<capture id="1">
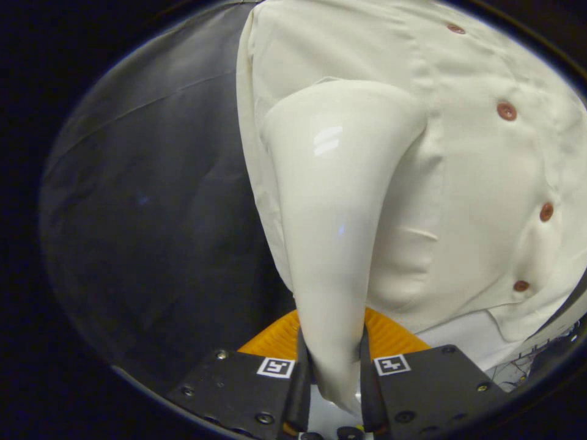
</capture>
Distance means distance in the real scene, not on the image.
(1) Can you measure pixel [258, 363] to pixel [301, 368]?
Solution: 1.9 centimeters.
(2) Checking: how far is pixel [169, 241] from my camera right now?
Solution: 33.3 centimeters.
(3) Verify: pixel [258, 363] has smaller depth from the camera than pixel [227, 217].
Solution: Yes.
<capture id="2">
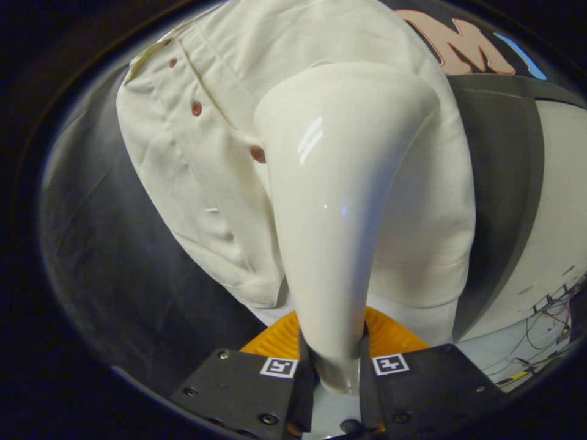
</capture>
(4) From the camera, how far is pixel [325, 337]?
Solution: 8.3 centimeters.
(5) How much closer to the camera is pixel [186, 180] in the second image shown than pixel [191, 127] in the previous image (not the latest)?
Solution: 11.6 centimeters.
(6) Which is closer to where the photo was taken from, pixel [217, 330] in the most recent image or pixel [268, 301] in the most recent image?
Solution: Pixel [268, 301] in the most recent image.
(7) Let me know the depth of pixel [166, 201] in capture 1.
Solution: 33.5 centimeters.
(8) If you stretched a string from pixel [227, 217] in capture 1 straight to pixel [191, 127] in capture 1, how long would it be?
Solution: 22.6 centimeters.
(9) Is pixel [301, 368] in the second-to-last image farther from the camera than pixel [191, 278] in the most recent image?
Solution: No.
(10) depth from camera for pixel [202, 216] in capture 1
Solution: 36.6 centimeters.
